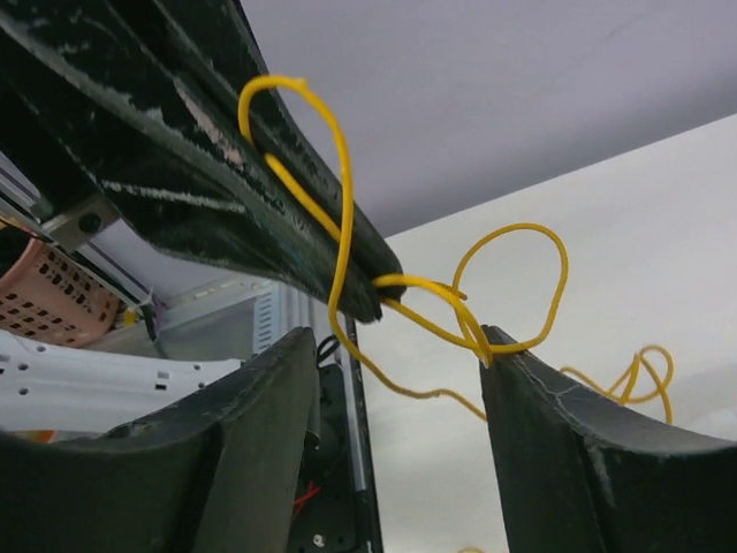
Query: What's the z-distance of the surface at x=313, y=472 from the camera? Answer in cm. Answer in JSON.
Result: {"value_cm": 48.4}
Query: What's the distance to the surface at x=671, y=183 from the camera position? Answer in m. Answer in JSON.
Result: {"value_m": 0.563}
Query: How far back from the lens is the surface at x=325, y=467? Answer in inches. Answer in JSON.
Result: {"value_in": 19.2}
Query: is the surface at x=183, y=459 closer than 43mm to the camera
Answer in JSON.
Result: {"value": false}
